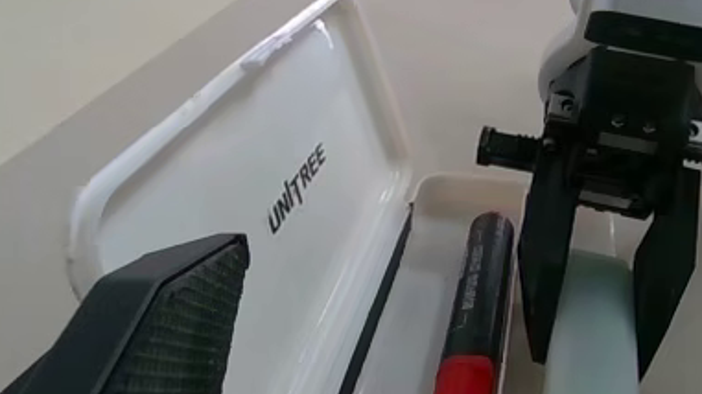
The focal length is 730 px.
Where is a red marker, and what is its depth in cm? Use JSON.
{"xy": [467, 376], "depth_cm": 21.7}
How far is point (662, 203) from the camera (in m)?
0.23
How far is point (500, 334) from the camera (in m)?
0.24
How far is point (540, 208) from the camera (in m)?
0.24
